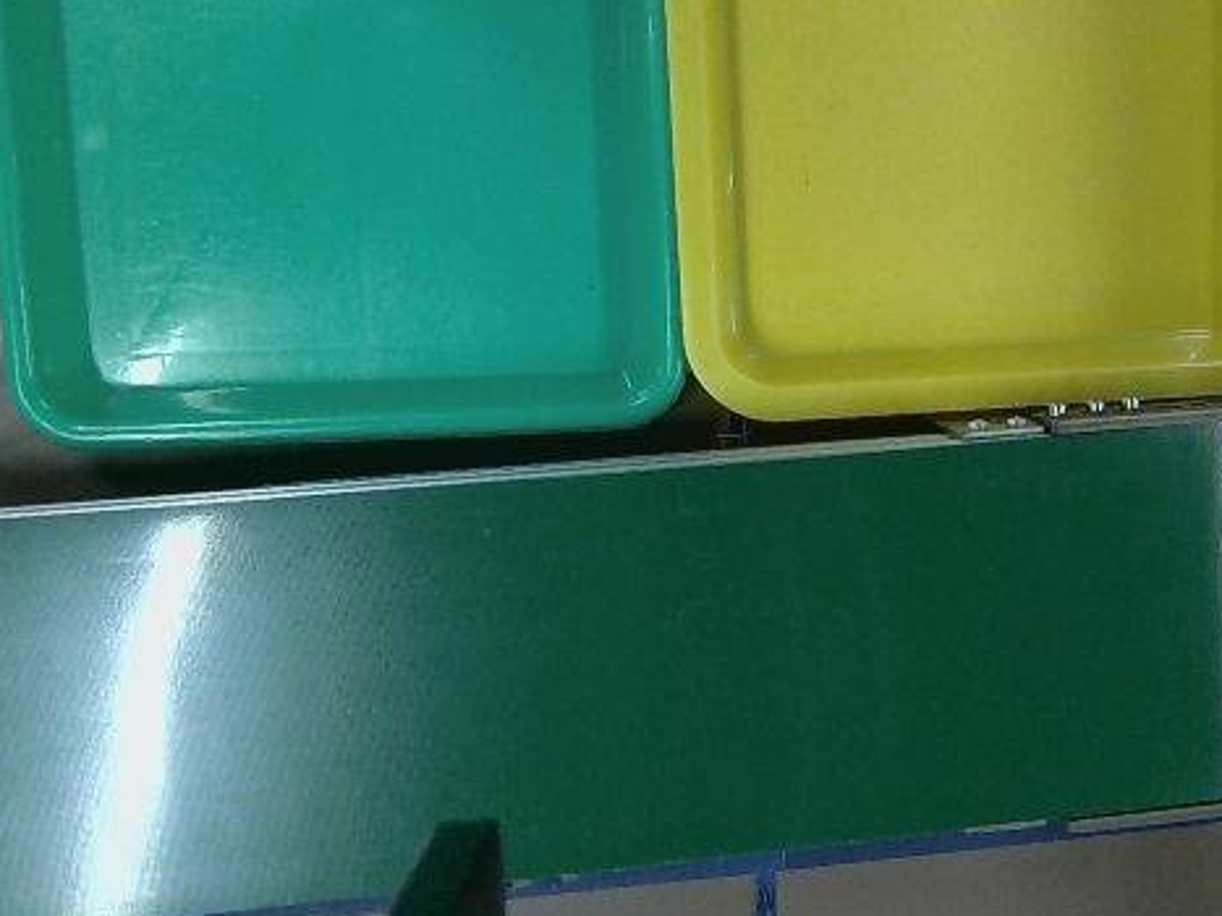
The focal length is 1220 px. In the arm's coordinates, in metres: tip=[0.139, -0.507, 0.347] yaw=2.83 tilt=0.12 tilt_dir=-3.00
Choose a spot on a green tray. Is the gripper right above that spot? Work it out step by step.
Green tray: at (325, 30)
Going straight down, the gripper lands at: (726, 521)
Error right in the image ≈ -0.146 m
Error up in the image ≈ 0.186 m
Image right, in the arm's axes = (cos(yaw), sin(yaw)) = (cos(2.83), sin(2.83)) = (-0.952, 0.307)
Image up, in the arm's axes = (-sin(yaw), cos(yaw)) = (-0.307, -0.952)
Move = error right × image right + error up × image up = -0.146 × (-0.952, 0.307) + 0.186 × (-0.307, -0.952) = (0.082, -0.222) m
New position = tip + move = (0.139, -0.507) + (0.082, -0.222) = (0.221, -0.729) m
Distance to move = √(0.082² + (-0.222)²) = 0.237 m
Lined up (within 0.02 m)? 0.237 ≥ 0.02, so no
